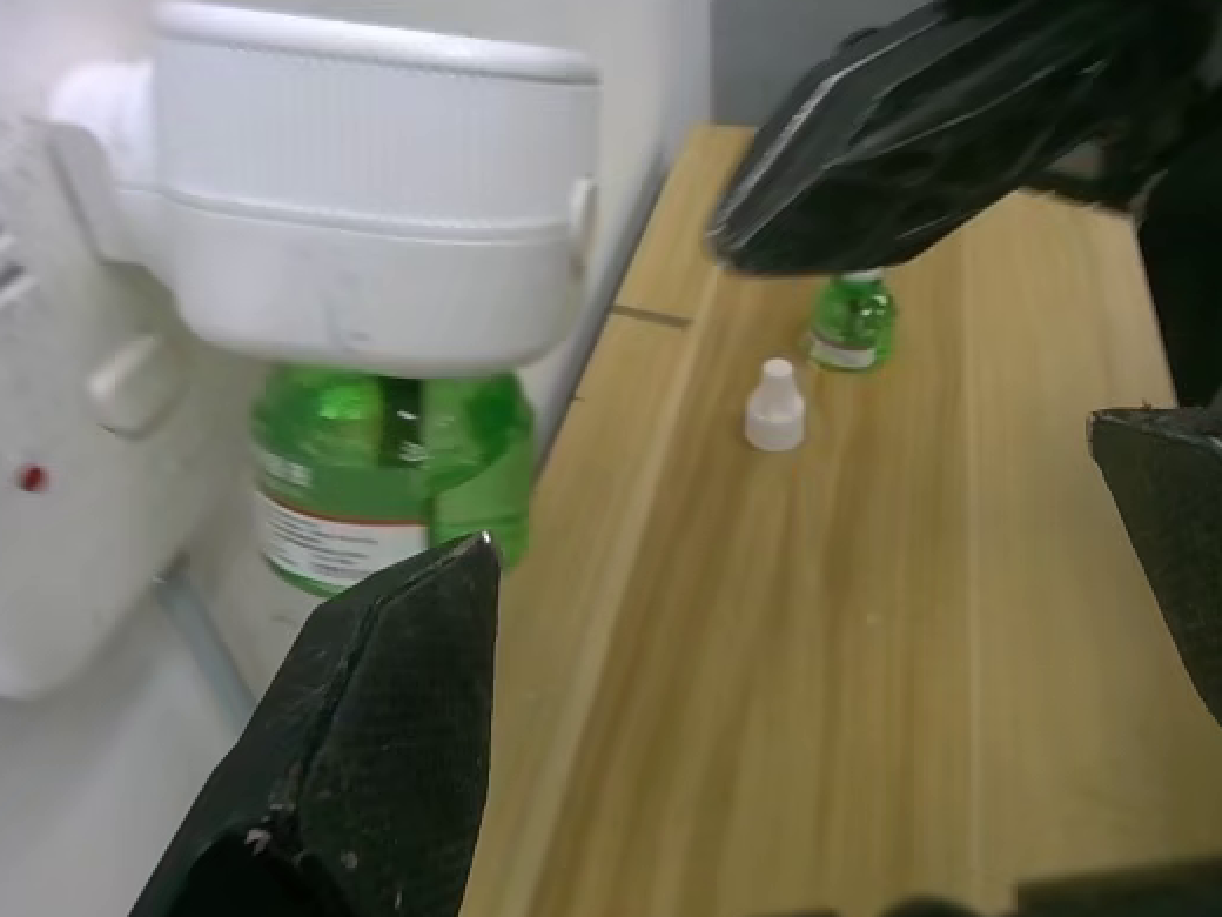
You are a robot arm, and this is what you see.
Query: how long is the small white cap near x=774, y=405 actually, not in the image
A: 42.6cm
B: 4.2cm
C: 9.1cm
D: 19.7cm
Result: B: 4.2cm
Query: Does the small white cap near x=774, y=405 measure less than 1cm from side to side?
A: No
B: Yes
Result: A: No
